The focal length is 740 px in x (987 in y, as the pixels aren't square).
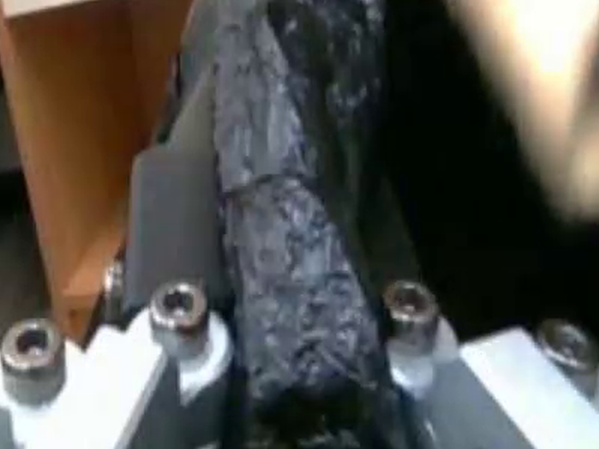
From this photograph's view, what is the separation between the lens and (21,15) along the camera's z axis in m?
0.593

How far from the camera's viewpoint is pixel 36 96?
641mm

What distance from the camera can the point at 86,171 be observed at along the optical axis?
738 millimetres

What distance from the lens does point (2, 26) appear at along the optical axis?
0.596 m

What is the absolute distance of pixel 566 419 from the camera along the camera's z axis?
3.20 inches
